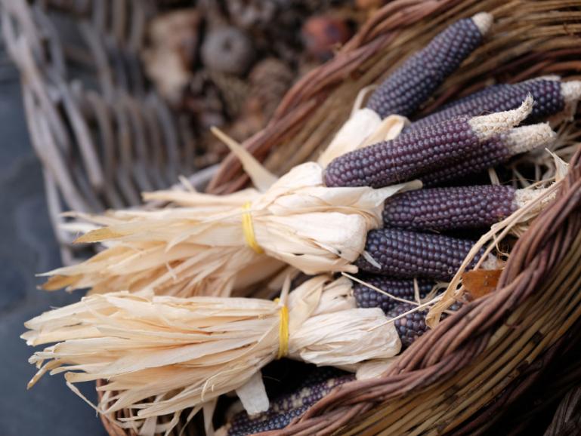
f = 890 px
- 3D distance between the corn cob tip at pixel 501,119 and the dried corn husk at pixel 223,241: 6 in
